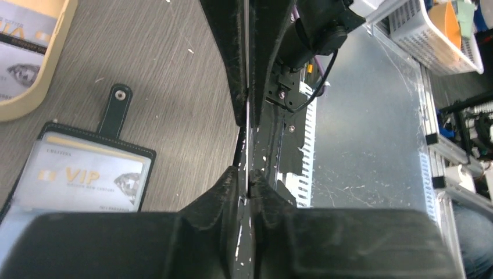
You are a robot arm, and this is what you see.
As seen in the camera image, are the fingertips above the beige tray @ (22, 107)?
no
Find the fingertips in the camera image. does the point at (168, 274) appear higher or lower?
lower
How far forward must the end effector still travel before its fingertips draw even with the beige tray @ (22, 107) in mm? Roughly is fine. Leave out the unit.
71
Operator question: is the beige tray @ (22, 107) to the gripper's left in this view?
yes
